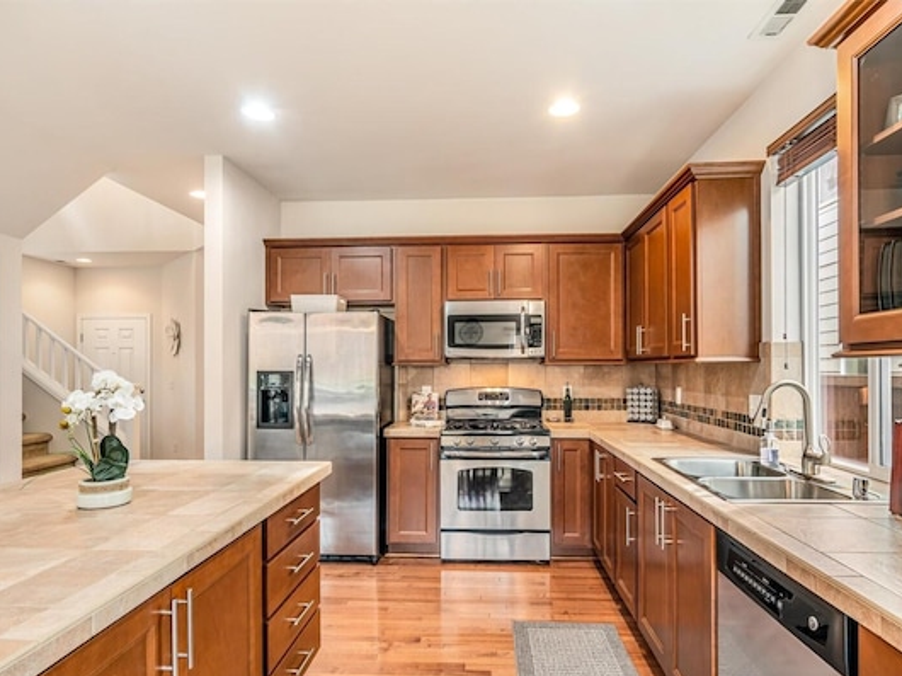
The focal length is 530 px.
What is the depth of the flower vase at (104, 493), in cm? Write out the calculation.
Endpoints: (77, 495), (132, 492)
Physical size: about 16.9 cm
Apparent size = sqrt((132 - 77)^2 + (495 - 492)^2) = 55 px
Distance from the camera = focal length * physical size / apparent size = 530 * 16.9 / 55 = 162.9 cm
